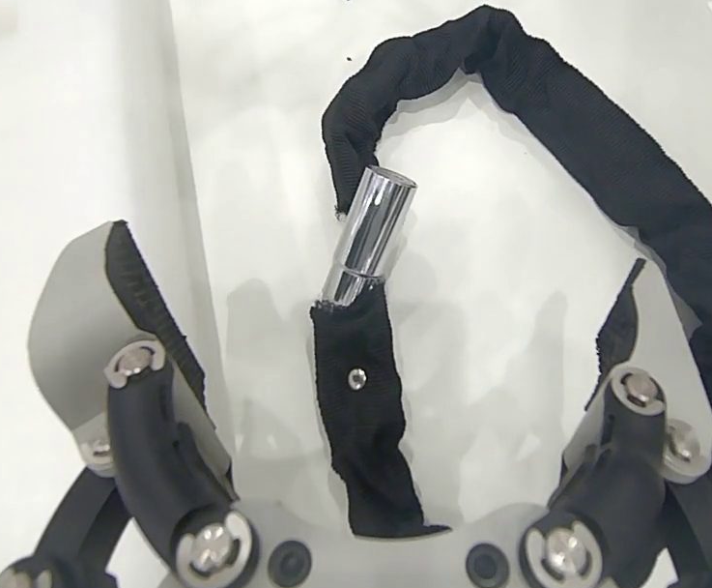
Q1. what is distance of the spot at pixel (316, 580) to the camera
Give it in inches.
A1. It's 2.4 in away.

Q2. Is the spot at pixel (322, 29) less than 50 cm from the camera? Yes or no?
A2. Yes

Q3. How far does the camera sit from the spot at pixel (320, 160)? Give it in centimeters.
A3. It's roughly 19.8 cm from the lens.

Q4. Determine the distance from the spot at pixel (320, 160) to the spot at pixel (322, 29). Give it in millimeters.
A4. Around 73 mm, point to point.

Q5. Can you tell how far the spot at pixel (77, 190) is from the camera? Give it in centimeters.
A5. Its depth is about 15.7 cm.

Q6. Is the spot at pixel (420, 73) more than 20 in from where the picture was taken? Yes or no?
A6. No

